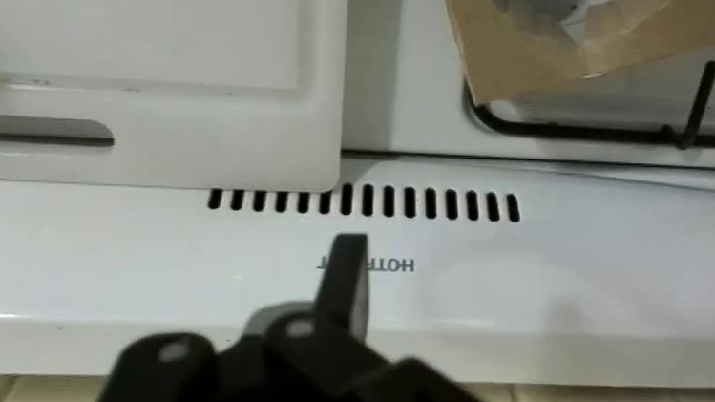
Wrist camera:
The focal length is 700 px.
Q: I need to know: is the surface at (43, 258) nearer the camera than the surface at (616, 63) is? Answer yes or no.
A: No.
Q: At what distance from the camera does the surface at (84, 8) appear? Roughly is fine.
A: Depth: 31 cm.
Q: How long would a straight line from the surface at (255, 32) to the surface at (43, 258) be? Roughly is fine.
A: Best guess: 14 cm.
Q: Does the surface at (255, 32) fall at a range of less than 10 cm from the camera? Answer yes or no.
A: No.
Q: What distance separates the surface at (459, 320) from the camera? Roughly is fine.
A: Around 31 cm.
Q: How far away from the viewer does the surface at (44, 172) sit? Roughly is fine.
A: Looks like 35 cm.
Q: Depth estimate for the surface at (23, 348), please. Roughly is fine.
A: Estimated at 32 cm.
